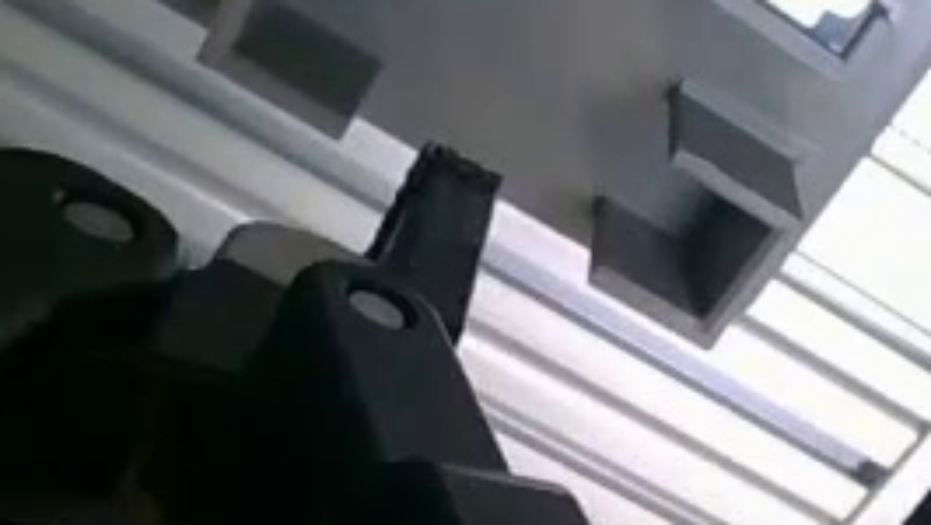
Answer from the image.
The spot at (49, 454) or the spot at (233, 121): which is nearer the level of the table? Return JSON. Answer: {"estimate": "spot at (233, 121)"}
